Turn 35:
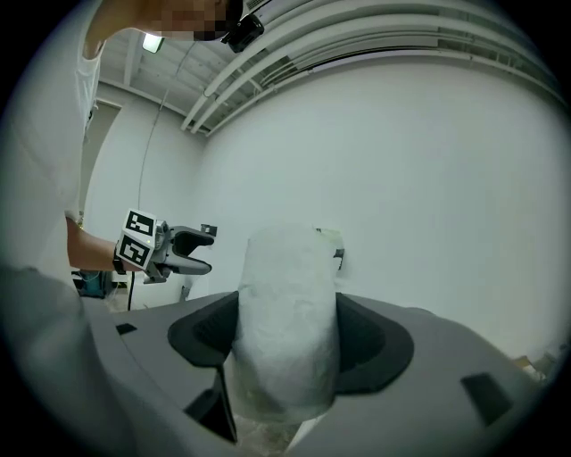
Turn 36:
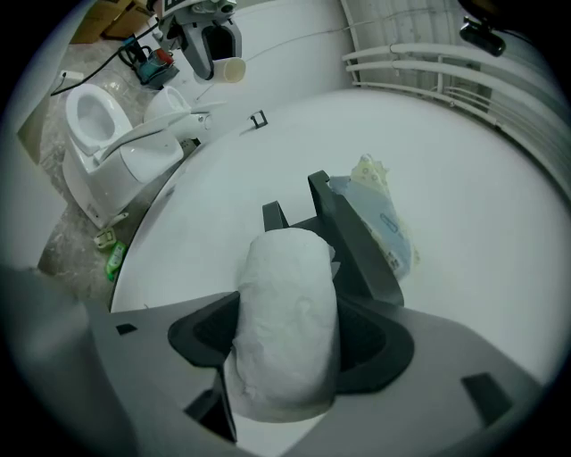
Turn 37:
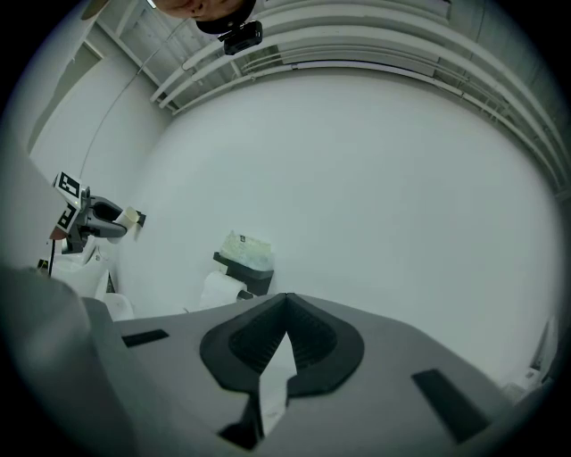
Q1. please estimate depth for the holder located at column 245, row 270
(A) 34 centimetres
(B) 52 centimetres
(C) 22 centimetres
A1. (A)

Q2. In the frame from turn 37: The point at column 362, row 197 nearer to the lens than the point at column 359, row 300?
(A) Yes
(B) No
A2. (B)

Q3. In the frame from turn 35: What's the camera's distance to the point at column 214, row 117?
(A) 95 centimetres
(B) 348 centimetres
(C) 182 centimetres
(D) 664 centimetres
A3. (C)

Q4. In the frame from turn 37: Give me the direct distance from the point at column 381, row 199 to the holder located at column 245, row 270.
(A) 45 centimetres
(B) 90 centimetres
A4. (A)

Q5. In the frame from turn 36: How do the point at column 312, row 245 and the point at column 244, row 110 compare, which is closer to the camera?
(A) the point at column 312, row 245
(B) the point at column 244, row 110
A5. (A)

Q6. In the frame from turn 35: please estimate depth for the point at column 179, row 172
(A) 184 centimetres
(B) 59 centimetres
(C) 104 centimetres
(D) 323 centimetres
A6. (A)

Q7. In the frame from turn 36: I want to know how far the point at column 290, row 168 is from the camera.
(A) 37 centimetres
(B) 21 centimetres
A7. (A)

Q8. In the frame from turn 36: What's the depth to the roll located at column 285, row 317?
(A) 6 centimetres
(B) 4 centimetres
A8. (A)

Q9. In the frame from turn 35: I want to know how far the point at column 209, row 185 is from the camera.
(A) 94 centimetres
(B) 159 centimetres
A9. (B)

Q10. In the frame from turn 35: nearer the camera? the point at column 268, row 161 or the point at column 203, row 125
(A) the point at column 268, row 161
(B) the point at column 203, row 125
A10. (A)

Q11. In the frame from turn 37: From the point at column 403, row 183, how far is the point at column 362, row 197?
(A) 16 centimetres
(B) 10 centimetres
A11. (A)

